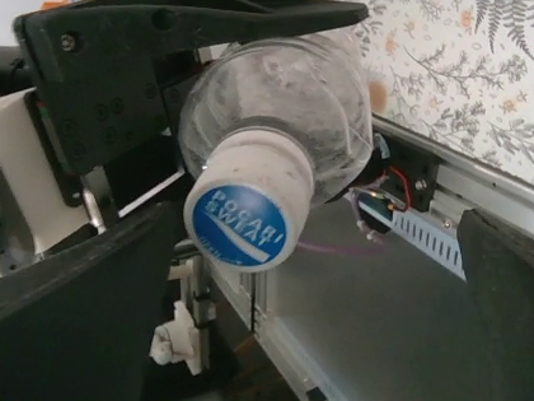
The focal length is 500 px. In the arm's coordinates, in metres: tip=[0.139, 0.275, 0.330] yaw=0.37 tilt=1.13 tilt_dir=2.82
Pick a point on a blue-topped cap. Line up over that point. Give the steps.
Blue-topped cap: pixel (246, 217)
Spot straight below the gripper: right of the image
Gap right in the image ≈ 0.013 m (measured parallel to the ground, though from here the point appears left of the landing spot)
Gap up in the image ≈ 0.010 m
Image right, in the arm's axes = (cos(yaw), sin(yaw)) = (cos(0.37), sin(0.37)) = (0.932, 0.362)
Image up, in the arm's axes = (-sin(yaw), cos(yaw)) = (-0.362, 0.932)
Move = gap right × image right + gap up × image up = 0.013 × (0.932, 0.362) + 0.010 × (-0.362, 0.932) = (0.008, 0.014) m
Goal = tip + move = (0.139, 0.275) + (0.008, 0.014) = (0.147, 0.289) m
Length of the move = √(0.008² + 0.014²) = 0.016 m
Already lined up (within 0.02 m)? 0.016 < 0.02, so yes
